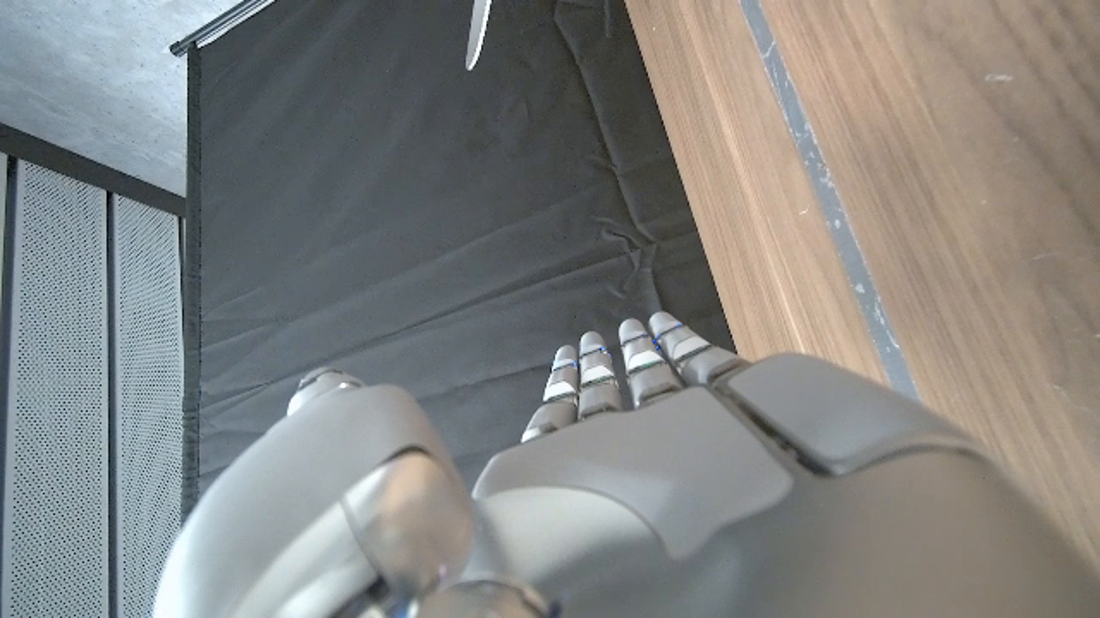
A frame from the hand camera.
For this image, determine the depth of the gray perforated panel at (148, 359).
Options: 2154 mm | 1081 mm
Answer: 1081 mm
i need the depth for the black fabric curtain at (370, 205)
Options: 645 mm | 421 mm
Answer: 645 mm
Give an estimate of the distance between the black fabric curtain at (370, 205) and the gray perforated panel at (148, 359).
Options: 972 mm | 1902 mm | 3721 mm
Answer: 972 mm
